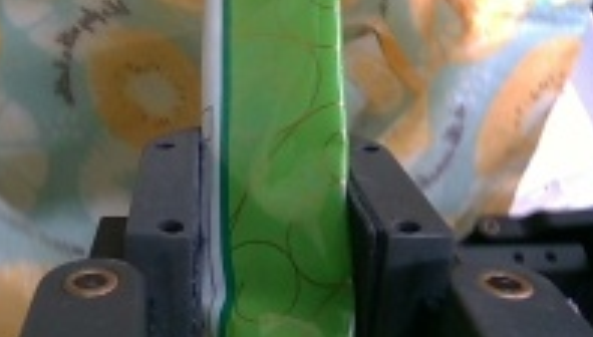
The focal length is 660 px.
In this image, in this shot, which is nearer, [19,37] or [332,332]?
[332,332]

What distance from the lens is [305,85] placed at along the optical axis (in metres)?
0.09

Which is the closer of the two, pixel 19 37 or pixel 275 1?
pixel 275 1

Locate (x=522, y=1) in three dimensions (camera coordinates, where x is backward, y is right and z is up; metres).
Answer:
(-0.215, 0.070, 0.052)

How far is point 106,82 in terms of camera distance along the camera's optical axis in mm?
196

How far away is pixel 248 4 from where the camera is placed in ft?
0.33

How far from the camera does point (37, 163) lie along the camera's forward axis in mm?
168

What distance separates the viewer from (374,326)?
0.08 metres

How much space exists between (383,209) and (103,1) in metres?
0.14

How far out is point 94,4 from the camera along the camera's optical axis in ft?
0.64

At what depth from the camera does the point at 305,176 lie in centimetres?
9.0

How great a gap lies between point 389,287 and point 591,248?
0.15m

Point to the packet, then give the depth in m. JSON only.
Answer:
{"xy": [278, 173], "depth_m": 0.091}

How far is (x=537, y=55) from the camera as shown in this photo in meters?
0.22

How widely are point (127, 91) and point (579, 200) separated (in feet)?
1.13

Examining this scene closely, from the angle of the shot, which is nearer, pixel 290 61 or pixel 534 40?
pixel 290 61

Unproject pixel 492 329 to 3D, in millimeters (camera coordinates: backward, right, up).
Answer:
(-69, 20, -17)

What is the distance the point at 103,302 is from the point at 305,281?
0.096ft
